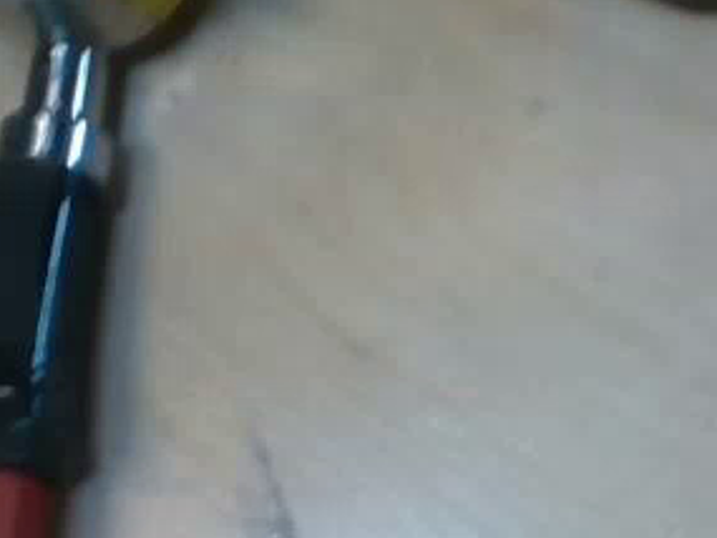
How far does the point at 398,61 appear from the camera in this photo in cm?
36.2

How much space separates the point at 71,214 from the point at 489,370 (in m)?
0.099

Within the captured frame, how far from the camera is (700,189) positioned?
13.40 inches

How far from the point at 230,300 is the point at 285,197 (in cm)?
2.7

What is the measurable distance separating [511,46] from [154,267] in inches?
3.82

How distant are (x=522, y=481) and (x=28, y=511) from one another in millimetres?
106

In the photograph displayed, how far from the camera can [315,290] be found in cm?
35.0

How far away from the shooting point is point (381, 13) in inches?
14.42

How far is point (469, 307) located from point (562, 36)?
67 millimetres

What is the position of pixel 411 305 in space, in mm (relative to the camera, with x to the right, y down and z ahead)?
(12, 8, 345)

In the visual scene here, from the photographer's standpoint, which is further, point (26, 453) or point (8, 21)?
point (8, 21)

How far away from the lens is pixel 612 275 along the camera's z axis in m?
0.338

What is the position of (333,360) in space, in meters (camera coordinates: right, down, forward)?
(-0.006, 0.021, 0.344)

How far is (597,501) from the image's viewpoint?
0.325 m

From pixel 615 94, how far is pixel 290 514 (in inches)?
4.69

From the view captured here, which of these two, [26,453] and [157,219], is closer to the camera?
[26,453]

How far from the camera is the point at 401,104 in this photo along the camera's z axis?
35.9 centimetres

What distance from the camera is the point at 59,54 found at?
0.356 m

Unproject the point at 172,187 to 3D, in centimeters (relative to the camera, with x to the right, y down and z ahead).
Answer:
(-4.4, -1.9, 36.4)

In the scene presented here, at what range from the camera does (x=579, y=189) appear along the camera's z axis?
34.5 centimetres
